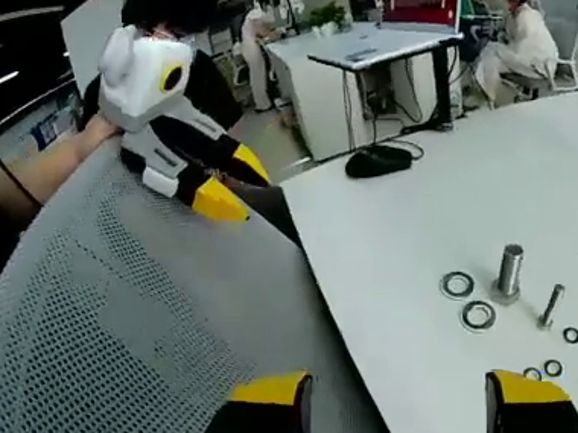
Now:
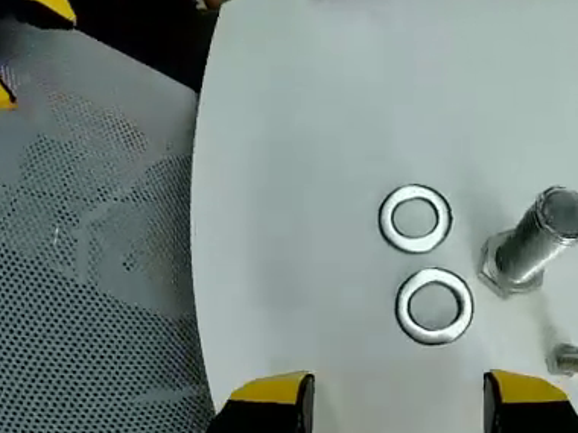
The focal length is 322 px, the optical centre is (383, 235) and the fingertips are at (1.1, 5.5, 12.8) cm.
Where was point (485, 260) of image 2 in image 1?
[493, 290]
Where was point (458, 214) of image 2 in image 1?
[475, 278]
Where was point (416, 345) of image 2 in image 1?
[475, 331]
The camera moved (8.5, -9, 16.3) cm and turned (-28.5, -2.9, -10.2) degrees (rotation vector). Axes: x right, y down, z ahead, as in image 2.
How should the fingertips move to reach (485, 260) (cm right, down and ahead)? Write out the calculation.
In image 1: (493, 290)
Lens distortion: too large to triangulate
Depth by eye ≈ 14.0 cm
Right of the camera ≈ 4.6 cm
Down from the camera ≈ 1.1 cm
From the fingertips = (right, down, depth) − fingertips = (4.6, 1.1, 14.0) − (1.1, 5.5, 12.8) = (3.5, -4.4, 1.2) cm
Is that point where the fingertips would close? no
